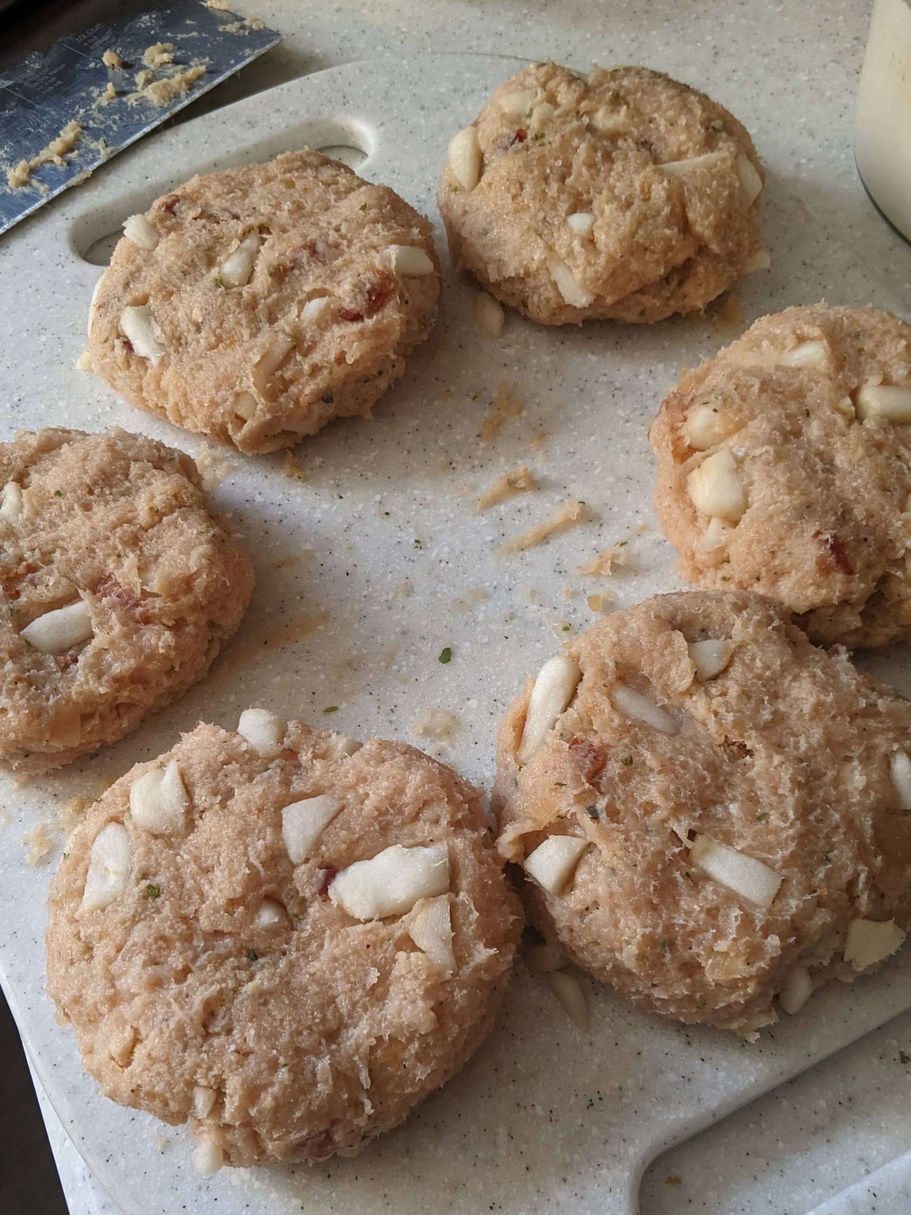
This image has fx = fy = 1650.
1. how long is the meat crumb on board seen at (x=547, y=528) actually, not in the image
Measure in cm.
2.1 cm.
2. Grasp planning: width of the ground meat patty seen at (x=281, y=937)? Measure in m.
0.083 m.
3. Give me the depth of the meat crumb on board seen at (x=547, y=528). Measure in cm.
35.5 cm.
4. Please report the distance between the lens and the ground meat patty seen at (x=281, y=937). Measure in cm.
29.4 cm.
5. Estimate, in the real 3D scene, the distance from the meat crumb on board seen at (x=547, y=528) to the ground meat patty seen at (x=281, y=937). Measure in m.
0.110 m.
